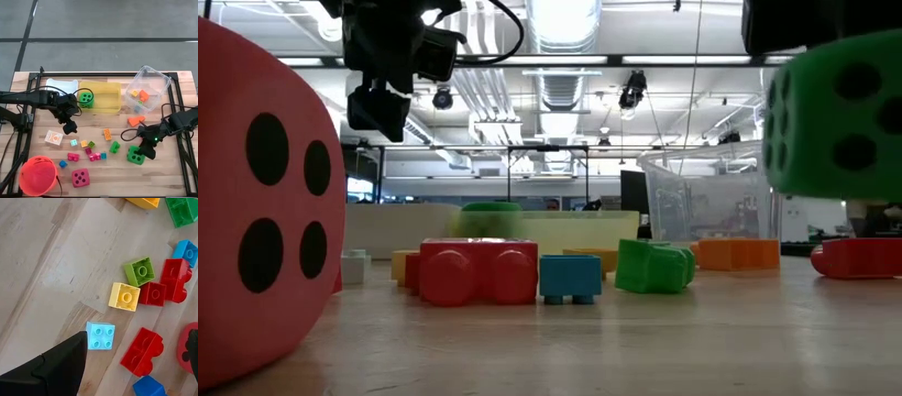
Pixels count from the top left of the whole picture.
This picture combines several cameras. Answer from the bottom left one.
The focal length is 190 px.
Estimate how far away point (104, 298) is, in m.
0.251
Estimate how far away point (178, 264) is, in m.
0.273
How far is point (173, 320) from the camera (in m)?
0.317
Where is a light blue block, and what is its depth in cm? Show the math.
Location: (100, 336)
Endpoints: (100, 322), (100, 350)
Size in the image = 350 - 322 = 28 px
Real size ~ 3.5 cm
Depth = focal length * real size / size in the image = 190 * 3.5 / 28 = 23.8 cm
